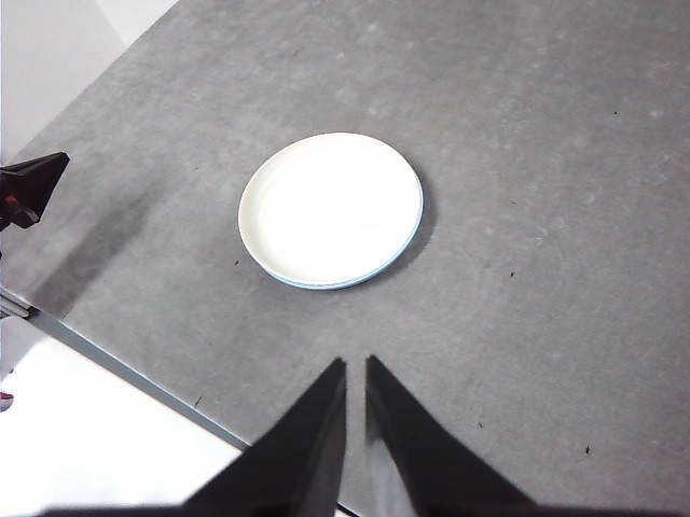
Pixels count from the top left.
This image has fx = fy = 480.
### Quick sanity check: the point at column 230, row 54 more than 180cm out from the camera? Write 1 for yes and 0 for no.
0

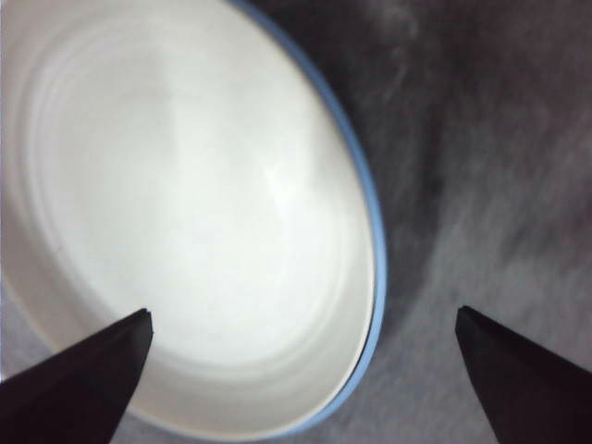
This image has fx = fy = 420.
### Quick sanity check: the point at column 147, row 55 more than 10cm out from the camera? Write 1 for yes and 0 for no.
1

